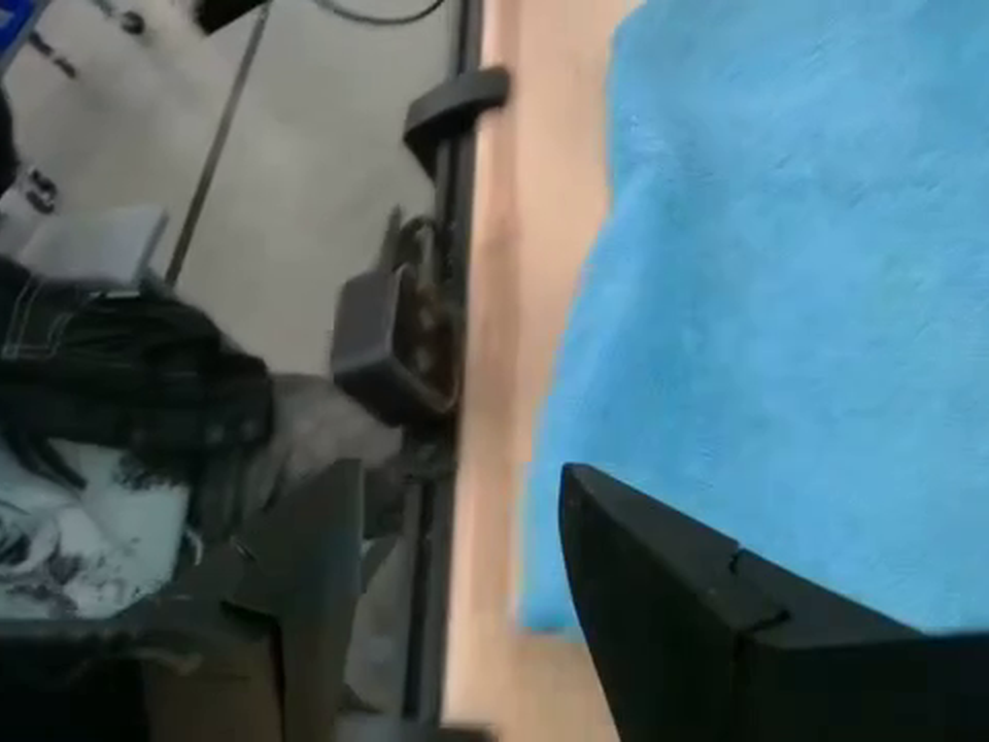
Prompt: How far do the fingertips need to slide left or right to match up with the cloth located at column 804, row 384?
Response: right: 4.3 inches

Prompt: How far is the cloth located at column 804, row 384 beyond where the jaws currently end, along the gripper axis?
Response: ~3.4 inches

